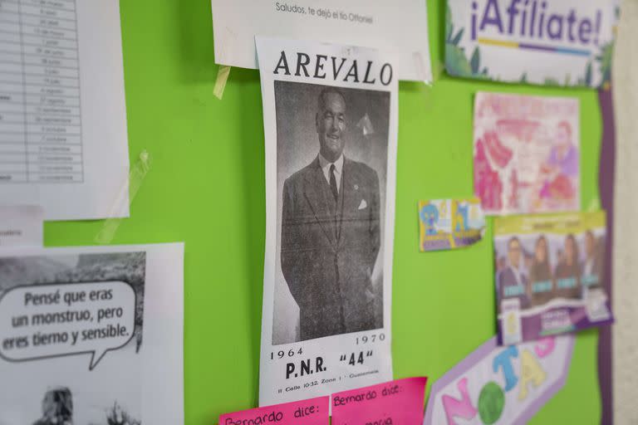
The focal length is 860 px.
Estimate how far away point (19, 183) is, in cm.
58.7
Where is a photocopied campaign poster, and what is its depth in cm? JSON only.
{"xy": [326, 217], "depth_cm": 67.9}
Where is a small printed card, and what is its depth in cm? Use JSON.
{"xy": [549, 275], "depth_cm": 80.1}
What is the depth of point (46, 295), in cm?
59.6
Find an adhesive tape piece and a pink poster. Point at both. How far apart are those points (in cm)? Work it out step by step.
Adhesive tape piece: at (132, 192), depth ~ 61.9 cm
Pink poster: at (527, 153), depth ~ 78.7 cm
Offset across the image ~ 32.8 cm
Depth offset = 78.7 - 61.9 = 16.8 cm
Straight-line distance = sqrt(offset across the image**2 + depth offset**2) = sqrt(32.8**2 + 16.8**2) = 36.9 cm
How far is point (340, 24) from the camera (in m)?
0.681
